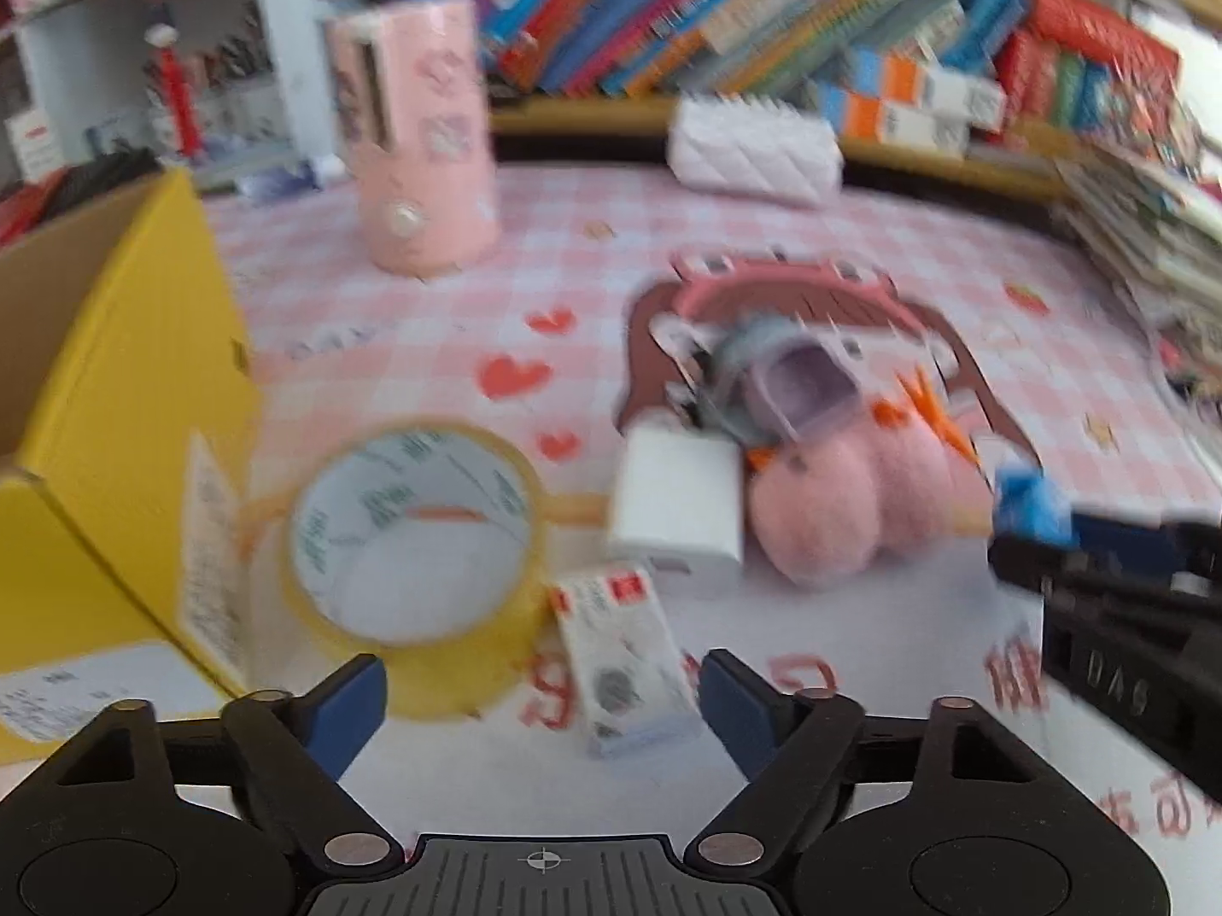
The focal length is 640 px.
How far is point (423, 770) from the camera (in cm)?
17.3
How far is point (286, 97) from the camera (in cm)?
43.5
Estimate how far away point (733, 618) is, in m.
0.199
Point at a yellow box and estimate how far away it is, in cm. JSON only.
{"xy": [57, 422], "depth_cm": 10.9}
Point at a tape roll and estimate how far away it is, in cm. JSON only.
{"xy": [451, 476], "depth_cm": 21.8}
